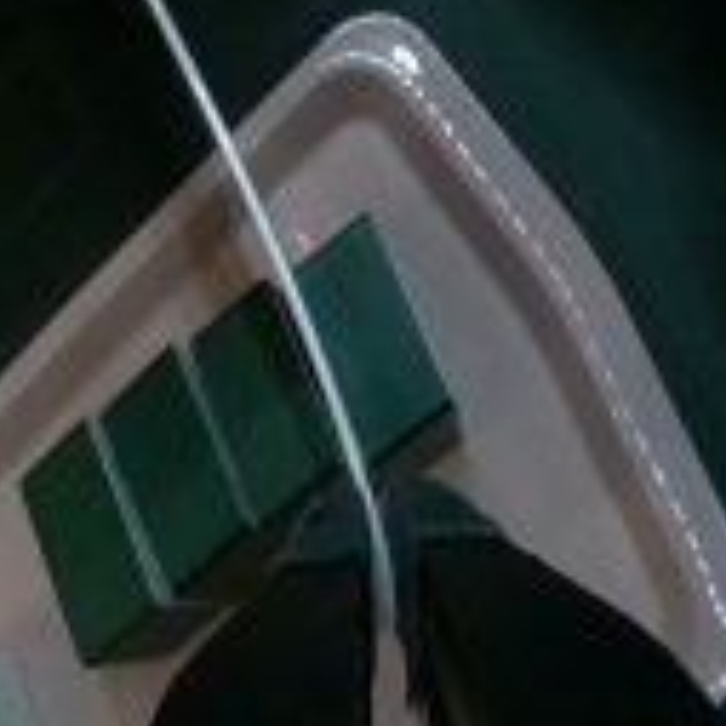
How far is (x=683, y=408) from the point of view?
215 millimetres

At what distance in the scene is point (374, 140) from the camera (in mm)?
243

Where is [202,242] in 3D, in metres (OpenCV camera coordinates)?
(-0.044, -0.025, 0.248)

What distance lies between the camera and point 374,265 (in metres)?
0.197

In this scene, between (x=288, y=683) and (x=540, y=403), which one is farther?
(x=540, y=403)

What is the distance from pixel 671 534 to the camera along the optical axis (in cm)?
20.3

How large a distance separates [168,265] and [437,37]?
0.087 metres

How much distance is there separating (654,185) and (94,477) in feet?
0.477

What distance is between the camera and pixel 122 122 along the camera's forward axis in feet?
0.863

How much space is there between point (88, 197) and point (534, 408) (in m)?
0.136

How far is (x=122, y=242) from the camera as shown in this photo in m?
0.256

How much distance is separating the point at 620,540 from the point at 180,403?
0.343 ft

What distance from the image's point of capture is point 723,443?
212 millimetres

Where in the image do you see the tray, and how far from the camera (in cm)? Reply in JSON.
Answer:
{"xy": [534, 322], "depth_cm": 22.3}

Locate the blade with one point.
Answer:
[237, 162]

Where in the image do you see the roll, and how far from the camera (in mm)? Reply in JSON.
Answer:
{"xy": [214, 448], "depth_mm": 195}

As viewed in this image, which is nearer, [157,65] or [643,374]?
[643,374]

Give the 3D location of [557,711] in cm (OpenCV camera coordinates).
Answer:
(1.8, 2.4, 8.1)

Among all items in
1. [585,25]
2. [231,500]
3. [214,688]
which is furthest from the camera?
[585,25]

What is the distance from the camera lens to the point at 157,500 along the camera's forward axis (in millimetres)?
198
